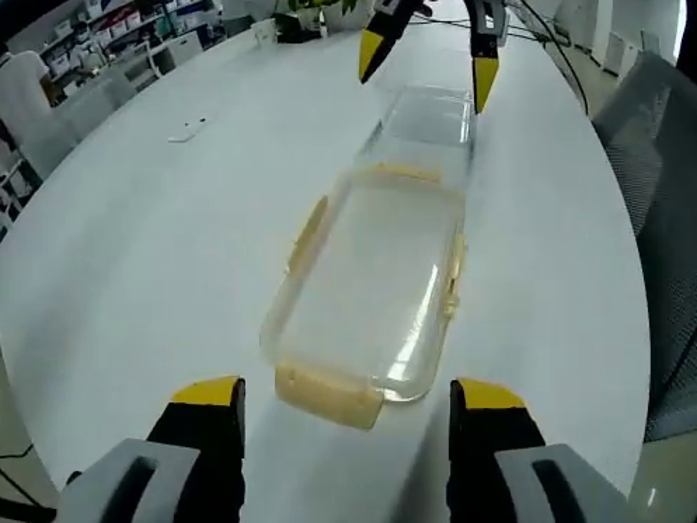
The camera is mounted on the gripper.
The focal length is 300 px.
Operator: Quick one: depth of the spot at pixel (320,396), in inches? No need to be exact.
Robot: 6 in
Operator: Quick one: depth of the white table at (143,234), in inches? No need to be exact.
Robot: 10 in
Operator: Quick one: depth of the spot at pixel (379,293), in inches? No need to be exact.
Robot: 8 in
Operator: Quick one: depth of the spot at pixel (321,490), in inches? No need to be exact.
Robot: 5 in
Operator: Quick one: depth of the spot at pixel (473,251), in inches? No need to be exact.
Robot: 8 in
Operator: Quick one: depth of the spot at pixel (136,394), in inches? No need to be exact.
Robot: 7 in
